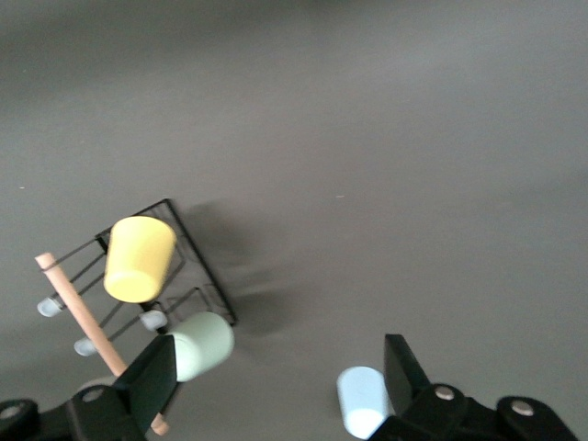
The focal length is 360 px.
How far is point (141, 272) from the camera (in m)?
0.40
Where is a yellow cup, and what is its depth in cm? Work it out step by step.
Pixel: (141, 243)
Endpoints: (133, 302), (145, 217)
Size in the image = sqrt((145 - 133)^2 + (302 - 217)^2) = 86 px
Real size ≈ 10.3 cm
Distance from the camera = focal length * real size / size in the image = 360 * 10.3 / 86 = 43.1 cm
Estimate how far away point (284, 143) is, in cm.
49.0
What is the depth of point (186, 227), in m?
0.54
